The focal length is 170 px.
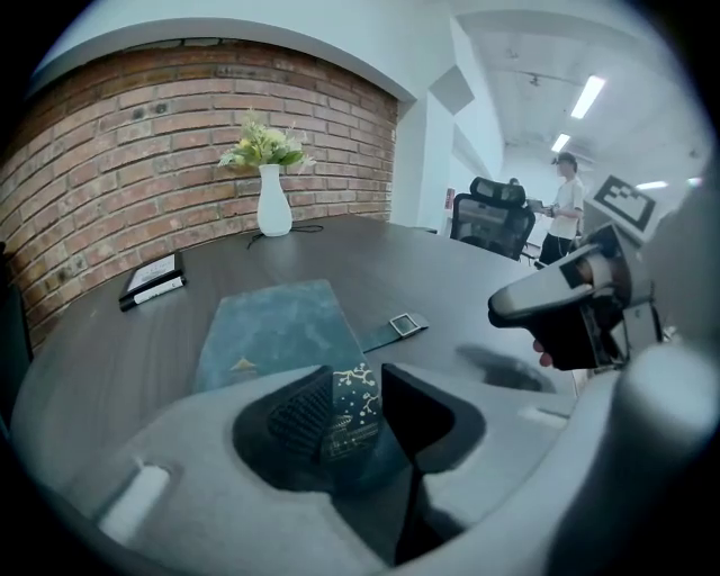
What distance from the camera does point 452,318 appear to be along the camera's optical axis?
0.641ft

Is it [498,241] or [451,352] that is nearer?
[451,352]

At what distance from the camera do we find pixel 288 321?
16.0 centimetres

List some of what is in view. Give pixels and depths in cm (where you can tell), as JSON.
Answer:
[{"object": "person", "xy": [567, 208]}, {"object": "patterned cover", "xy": [270, 333], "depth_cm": 14.8}]

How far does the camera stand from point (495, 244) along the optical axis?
90.0 centimetres

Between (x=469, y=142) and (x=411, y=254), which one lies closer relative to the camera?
(x=411, y=254)

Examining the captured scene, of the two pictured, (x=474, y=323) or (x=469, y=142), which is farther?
(x=469, y=142)

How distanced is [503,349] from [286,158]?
0.589 m

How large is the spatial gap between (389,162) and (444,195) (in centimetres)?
48.5

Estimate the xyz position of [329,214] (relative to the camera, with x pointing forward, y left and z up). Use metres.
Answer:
(0.735, 0.140, 0.321)

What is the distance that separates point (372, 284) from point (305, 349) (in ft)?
0.490

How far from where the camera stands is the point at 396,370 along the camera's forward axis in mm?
100

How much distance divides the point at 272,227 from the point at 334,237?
184mm

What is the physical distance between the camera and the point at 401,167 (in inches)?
33.97

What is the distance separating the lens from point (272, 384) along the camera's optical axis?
7.8 cm

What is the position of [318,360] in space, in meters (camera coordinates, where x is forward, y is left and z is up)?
(0.133, 0.034, -0.064)

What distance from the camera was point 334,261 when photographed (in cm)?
32.5

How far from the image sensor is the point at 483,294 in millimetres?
247
